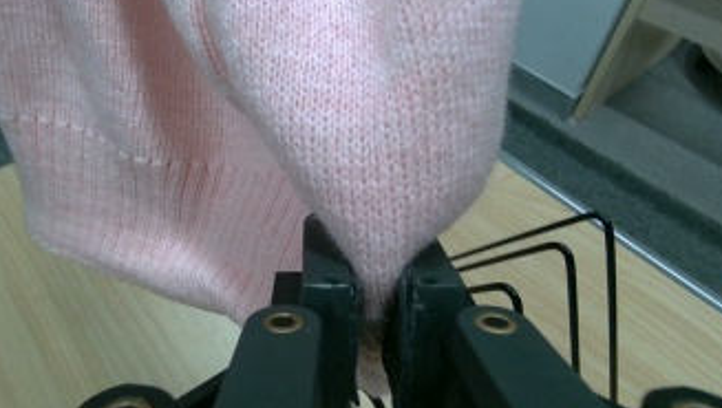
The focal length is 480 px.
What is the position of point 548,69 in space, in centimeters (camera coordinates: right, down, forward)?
(53.3, -38.5, 143.0)

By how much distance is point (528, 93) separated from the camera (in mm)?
1505

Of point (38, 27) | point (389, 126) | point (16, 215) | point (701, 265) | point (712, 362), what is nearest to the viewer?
point (389, 126)

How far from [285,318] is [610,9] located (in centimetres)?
139.9

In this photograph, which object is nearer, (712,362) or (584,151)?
(712,362)

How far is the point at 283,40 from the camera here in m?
0.082

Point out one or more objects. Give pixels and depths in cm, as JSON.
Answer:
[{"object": "pink beanie", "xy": [296, 93], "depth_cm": 8.1}]

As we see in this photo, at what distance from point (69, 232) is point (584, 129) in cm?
148.6

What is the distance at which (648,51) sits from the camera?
4.925ft

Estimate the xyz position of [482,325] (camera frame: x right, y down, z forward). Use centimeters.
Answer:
(1.8, 1.8, 7.2)

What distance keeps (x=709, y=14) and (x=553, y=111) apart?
0.427 m

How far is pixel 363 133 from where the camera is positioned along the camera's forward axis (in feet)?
0.261

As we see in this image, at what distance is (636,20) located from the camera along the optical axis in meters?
1.245

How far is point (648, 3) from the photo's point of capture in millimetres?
1189

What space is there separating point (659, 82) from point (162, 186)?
1787 millimetres

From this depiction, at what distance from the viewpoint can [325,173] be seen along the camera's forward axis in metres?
0.081

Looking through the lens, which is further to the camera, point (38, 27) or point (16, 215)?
point (16, 215)

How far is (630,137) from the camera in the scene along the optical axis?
4.625 ft
